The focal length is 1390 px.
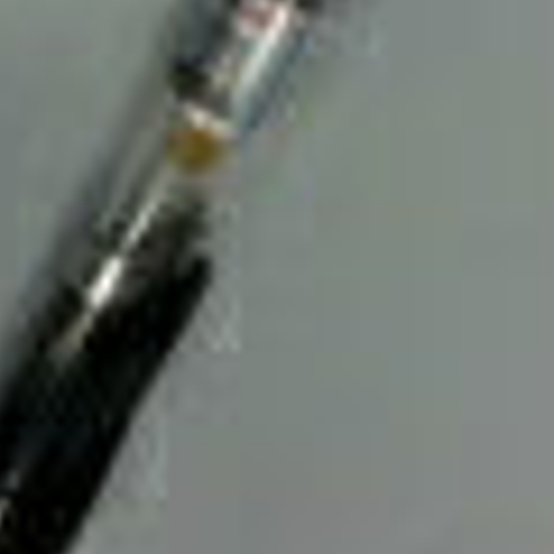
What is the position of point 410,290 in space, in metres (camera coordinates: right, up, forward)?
(0.015, -0.002, 0.159)

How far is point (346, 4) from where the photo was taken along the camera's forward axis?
14.3 centimetres

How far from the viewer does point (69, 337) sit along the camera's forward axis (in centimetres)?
15.2

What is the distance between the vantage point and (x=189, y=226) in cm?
14.8

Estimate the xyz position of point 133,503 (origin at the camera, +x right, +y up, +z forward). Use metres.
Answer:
(-0.018, -0.028, 0.174)

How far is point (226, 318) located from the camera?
0.529 feet

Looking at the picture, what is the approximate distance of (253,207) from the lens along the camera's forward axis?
0.154 meters

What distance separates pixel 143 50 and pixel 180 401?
44mm

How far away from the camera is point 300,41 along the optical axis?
0.440ft

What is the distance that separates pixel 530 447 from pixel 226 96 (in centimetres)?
6.1

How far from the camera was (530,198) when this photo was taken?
152 mm

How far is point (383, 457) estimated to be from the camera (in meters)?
0.169

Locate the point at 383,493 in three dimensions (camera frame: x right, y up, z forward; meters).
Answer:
(0.013, -0.026, 0.172)

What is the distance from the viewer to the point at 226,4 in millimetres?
134

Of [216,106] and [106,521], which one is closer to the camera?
[216,106]

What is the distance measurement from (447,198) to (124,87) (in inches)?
1.46

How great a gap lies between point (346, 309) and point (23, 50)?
0.046 metres

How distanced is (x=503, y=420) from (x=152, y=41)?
0.201ft

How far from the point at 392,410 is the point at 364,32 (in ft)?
0.154

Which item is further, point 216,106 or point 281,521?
point 281,521
